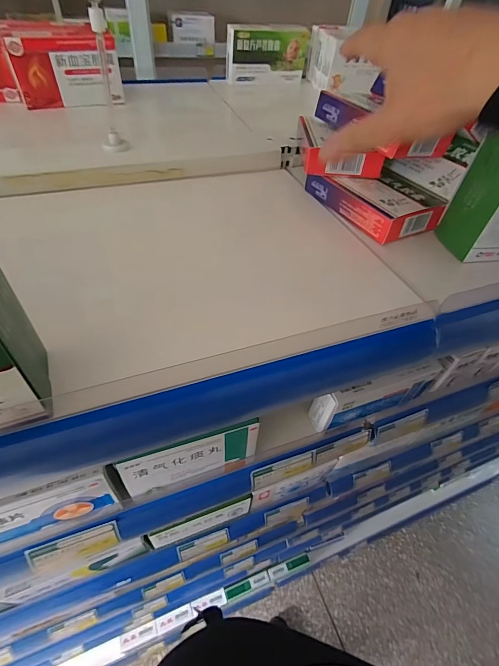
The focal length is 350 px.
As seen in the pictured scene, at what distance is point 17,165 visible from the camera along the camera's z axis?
1.759 ft

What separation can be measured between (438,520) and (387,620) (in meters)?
0.433

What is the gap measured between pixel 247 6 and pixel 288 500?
5.741ft

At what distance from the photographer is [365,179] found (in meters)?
0.357

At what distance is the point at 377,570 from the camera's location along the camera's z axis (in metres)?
1.279

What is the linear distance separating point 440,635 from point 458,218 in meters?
1.491

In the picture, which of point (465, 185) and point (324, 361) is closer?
point (324, 361)

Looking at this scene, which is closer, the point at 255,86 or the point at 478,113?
the point at 478,113

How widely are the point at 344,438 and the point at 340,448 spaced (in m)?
0.013

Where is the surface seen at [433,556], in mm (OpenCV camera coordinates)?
(700, 848, 1331)

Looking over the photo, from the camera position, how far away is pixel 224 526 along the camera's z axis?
0.495 meters

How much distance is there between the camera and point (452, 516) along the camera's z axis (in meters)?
1.435

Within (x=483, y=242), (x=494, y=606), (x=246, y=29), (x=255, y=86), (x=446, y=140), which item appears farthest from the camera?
(x=494, y=606)

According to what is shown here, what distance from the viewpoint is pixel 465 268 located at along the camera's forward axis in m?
0.316

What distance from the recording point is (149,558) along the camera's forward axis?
467mm

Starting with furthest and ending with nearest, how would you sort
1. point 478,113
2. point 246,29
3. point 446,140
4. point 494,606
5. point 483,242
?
point 494,606
point 246,29
point 446,140
point 483,242
point 478,113

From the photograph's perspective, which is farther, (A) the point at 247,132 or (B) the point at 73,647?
(B) the point at 73,647

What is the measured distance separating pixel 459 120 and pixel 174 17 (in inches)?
58.61

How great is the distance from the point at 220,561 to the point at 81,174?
65.5 centimetres

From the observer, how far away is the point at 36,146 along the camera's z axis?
530 mm

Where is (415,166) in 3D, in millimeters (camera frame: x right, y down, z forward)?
(177, -178, 373)

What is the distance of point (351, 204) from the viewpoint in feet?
1.119

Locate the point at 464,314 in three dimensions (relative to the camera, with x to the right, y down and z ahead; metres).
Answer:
(0.160, -0.013, 0.261)
